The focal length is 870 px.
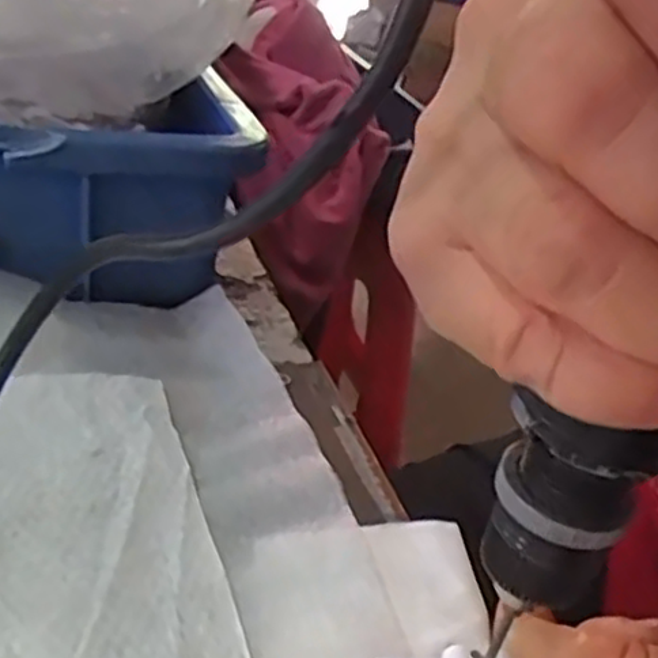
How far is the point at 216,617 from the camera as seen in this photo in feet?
0.729

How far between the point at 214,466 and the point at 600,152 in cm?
18.9

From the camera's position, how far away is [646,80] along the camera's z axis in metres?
0.110

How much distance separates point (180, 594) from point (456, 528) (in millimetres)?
84

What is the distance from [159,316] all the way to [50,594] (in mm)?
153

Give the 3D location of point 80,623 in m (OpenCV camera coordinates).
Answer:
(-0.062, 0.073, 0.212)

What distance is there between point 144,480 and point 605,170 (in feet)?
0.604

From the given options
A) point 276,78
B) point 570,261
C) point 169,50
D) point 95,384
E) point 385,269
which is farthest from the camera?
point 385,269

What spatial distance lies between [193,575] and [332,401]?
104 millimetres

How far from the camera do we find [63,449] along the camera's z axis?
10.29 inches

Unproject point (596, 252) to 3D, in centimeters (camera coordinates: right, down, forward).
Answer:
(3.7, -1.1, 12.1)

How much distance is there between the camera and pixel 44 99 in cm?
33.6

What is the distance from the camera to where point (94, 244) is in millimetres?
330

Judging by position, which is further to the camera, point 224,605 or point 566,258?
point 224,605

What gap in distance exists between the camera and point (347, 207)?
2.684ft

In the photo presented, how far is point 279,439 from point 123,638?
9.2 cm

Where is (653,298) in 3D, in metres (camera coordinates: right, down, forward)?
(0.045, -0.004, 0.121)

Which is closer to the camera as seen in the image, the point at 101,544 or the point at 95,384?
the point at 101,544

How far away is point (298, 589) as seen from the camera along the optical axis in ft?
0.764

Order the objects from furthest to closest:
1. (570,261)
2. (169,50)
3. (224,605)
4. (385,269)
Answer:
1. (385,269)
2. (169,50)
3. (224,605)
4. (570,261)

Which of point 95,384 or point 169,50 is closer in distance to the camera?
point 95,384

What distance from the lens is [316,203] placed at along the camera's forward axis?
2.597ft

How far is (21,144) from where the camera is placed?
301mm
